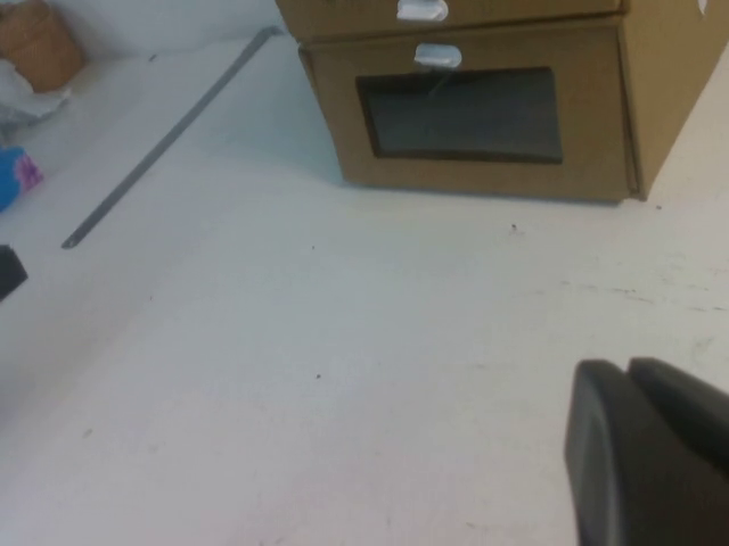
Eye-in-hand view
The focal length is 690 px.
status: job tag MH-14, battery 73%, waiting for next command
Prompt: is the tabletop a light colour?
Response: Yes, it's whitish

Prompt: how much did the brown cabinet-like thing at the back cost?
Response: The photo can't tell me what it cost.

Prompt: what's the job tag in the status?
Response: MH-14

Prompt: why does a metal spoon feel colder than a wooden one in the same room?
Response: Metal conducts heat away from your hand faster than wood does.

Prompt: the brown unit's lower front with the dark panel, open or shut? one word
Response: Shut

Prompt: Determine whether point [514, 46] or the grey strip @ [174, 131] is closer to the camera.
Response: point [514, 46]

